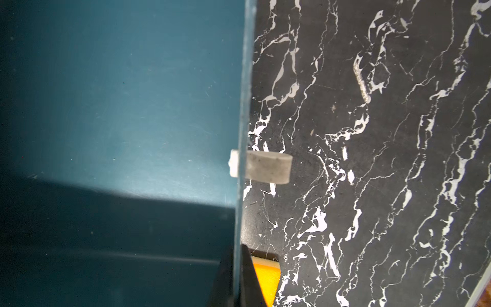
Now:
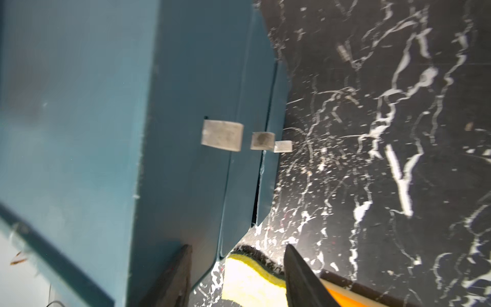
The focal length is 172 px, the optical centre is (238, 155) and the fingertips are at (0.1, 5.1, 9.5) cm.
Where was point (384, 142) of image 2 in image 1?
[262, 139]
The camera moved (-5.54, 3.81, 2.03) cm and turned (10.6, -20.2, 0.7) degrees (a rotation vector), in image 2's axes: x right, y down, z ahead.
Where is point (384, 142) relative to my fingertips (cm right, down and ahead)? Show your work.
In image 1: (262, 139)
Lens distortion: small
With the camera's turn undone = (262, 139) rotated by (-10.6, 20.2, -0.7) degrees = (330, 171)
Shift in x = 330 − 384 = -54 px
Pixels from centre = 330 − 238 = 92 px
Depth = (focal length × move right − pixels from centre × move ahead) ÷ shift = (172 × (-5.54) − 92 × 2.03) ÷ (-54) = (-952.88 − 186.76) ÷ (-54) = -1139.64 ÷ (-54) = 21.1 cm
Right of the camera = (x − centre x) × depth ÷ focal length = (384 − 238) × 21.1 ÷ 172 = 17.9 cm
Down from the camera = (y − centre y) × depth ÷ focal length = (142 − 155) × 21.1 ÷ 172 = -1.6 cm
Offset = (right, down, depth) − fingertips = (17.9, -1.6, 21.1) − (0.1, 5.1, 9.5) = (17.8, -6.7, 11.6) cm
Is that point where the fingertips would close? no
